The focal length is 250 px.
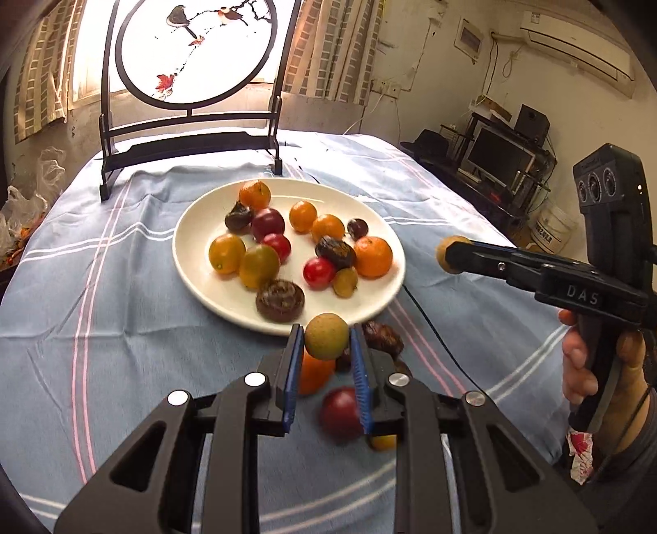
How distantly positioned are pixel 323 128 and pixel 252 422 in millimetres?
1338

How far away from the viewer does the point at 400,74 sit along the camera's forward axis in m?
1.058

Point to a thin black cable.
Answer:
[434,329]

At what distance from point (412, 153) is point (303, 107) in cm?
66.3

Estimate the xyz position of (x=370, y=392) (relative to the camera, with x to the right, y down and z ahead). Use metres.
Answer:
(0.015, 0.040, 0.075)

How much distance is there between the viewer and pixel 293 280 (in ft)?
0.845

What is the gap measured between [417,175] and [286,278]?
513 millimetres

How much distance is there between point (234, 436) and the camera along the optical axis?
0.054 m

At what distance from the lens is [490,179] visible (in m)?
1.270

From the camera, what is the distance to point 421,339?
24.0 cm

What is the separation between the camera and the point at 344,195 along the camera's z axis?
1.173 feet

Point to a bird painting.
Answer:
(192, 54)

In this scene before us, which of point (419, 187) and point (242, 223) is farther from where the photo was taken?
point (419, 187)

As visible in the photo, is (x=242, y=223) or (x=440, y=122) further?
(x=440, y=122)

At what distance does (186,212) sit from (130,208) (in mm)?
138

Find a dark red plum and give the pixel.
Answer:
(340,413)

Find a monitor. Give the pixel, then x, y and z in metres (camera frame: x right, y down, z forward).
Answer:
[492,151], at (1.056, -0.746, 1.209)

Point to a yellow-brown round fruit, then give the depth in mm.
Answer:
(326, 336), 115 mm

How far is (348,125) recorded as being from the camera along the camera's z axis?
3.877 ft

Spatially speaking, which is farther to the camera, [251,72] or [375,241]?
[251,72]

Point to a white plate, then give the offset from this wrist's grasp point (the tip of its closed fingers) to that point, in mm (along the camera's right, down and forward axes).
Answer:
(192, 263), offset (-131, -42, 95)

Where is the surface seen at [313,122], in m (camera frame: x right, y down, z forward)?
(-0.059, -0.741, 1.113)

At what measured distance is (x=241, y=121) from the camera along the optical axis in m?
0.979
